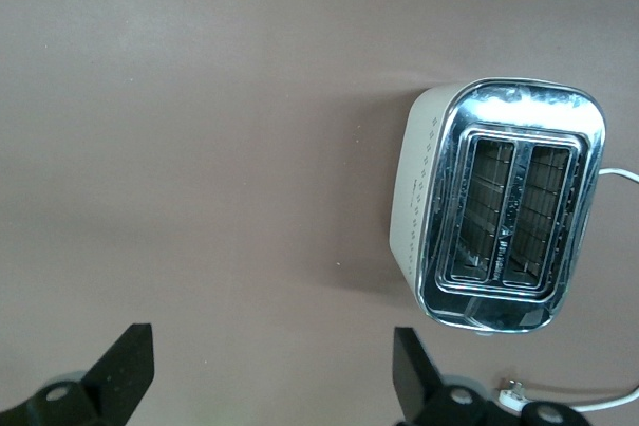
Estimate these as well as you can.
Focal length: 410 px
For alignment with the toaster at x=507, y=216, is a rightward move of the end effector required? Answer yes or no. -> Yes
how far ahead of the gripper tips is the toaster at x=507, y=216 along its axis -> 226 millimetres
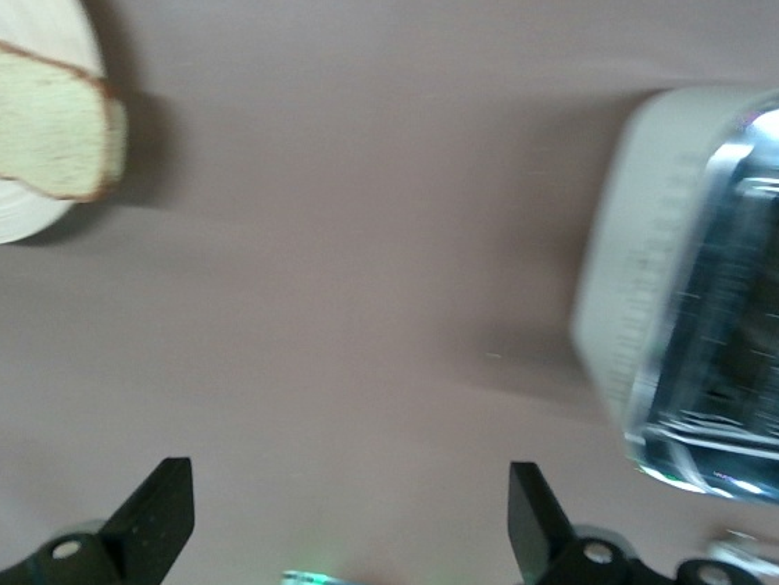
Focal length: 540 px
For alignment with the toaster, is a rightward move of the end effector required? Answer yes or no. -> Yes
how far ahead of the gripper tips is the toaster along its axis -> 135 millimetres
